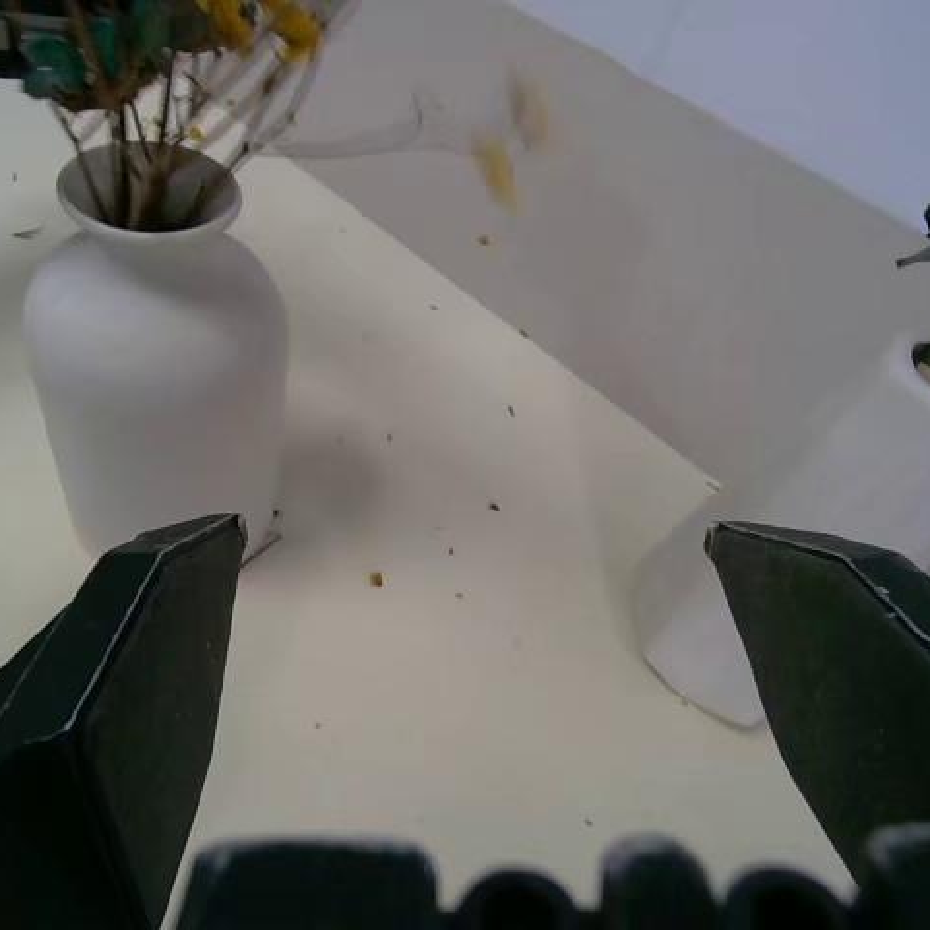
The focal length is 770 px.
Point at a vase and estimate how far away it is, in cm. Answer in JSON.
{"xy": [155, 328], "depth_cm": 20.1}
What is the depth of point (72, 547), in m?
0.275
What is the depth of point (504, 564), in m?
0.318
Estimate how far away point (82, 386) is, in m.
0.205
